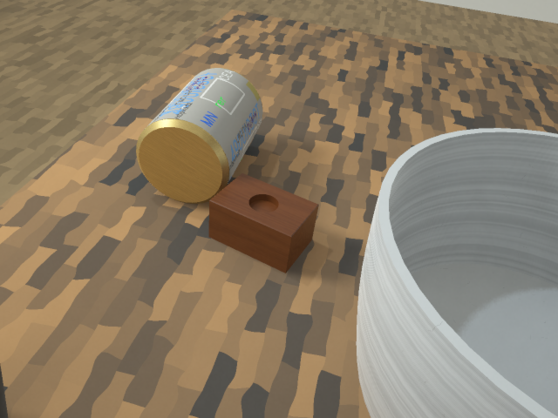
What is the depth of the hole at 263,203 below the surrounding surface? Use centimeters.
0.6
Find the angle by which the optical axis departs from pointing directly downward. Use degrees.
52
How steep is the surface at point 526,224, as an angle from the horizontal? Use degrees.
82
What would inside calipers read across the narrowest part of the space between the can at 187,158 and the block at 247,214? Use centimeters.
0.5
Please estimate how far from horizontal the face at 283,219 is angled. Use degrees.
0
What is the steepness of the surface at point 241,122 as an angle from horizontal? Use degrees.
61
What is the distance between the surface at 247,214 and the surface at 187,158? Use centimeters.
6.7
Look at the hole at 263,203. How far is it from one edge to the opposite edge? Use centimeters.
2.1
